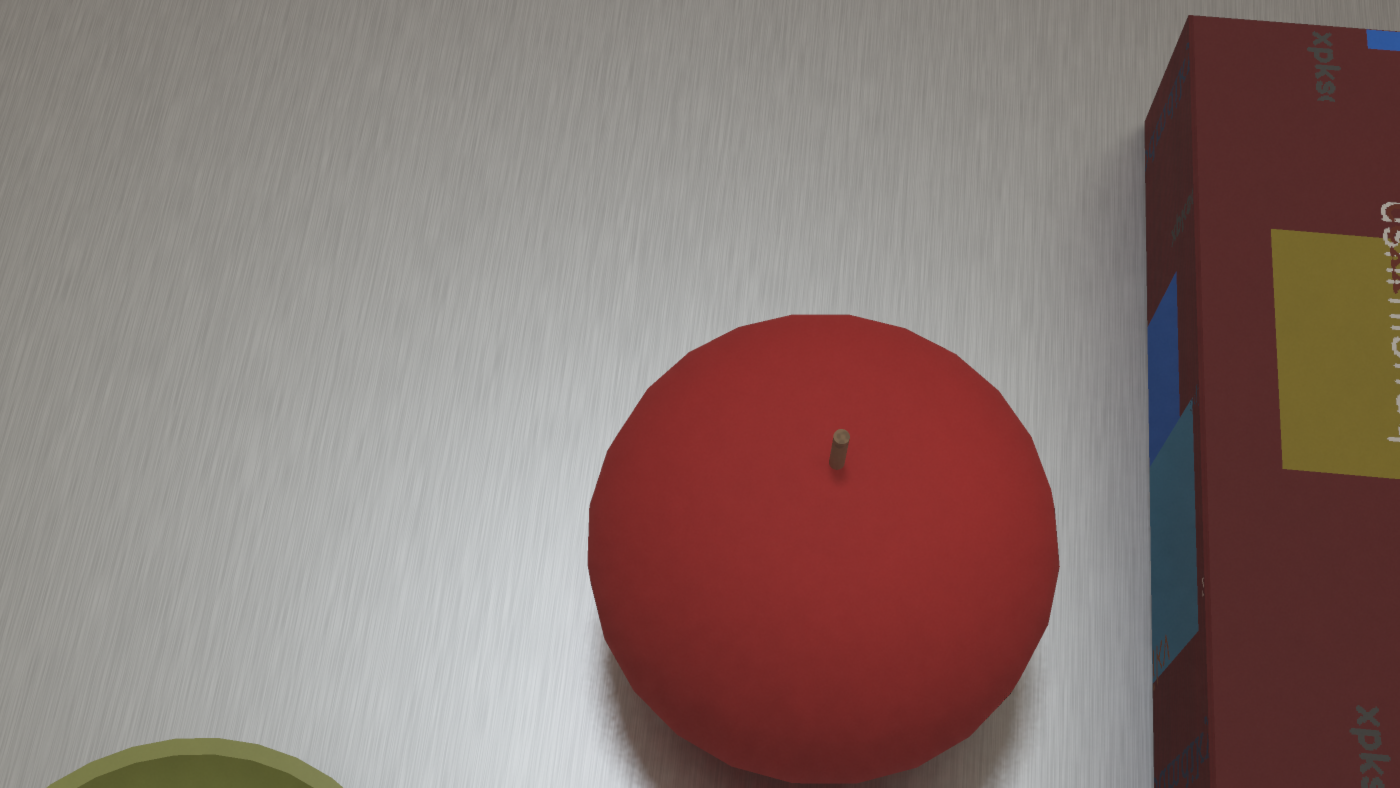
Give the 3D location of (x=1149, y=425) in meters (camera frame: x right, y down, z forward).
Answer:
(0.093, 0.007, 0.362)

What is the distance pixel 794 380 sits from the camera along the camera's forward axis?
285 millimetres

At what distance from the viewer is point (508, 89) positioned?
0.40m

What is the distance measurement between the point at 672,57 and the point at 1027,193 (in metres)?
0.09

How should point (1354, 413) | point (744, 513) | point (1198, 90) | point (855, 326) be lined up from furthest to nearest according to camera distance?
point (1198, 90), point (1354, 413), point (855, 326), point (744, 513)

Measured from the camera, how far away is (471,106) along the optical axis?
396 millimetres

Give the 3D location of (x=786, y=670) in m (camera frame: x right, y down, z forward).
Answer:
(0.014, 0.043, 0.275)

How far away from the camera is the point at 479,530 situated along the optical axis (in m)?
0.35

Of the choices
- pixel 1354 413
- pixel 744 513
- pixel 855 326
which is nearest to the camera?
pixel 744 513

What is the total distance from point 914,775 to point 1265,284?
114 millimetres

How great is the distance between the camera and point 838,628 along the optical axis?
0.893 ft

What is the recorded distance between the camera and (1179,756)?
0.31 m

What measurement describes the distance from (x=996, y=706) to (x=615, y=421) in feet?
0.34

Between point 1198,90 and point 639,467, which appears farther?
point 1198,90

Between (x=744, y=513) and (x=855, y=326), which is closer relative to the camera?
(x=744, y=513)

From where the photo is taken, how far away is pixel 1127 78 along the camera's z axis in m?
0.40

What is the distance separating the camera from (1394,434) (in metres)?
0.32

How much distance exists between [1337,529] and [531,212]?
0.18 meters

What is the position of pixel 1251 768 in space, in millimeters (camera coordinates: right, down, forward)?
(92, 62, 293)

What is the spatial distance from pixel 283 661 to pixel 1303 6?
0.27 metres

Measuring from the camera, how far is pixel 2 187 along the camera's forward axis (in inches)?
15.24

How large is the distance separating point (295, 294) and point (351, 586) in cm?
6.8

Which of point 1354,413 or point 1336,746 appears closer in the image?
point 1336,746
